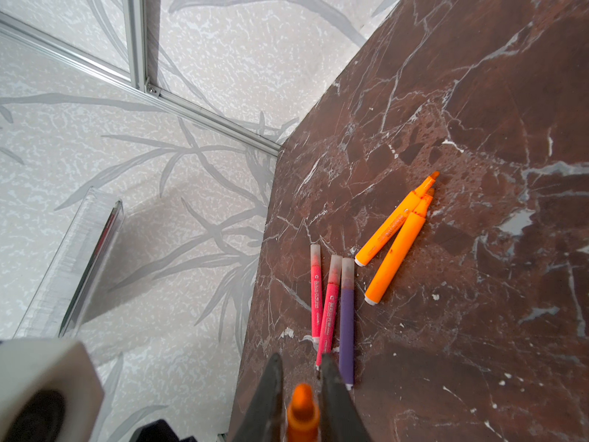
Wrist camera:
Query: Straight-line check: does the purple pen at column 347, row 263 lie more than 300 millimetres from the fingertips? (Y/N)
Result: N
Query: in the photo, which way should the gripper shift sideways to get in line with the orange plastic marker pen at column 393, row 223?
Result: right
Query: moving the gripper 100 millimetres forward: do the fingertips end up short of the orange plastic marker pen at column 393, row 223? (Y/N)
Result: Y
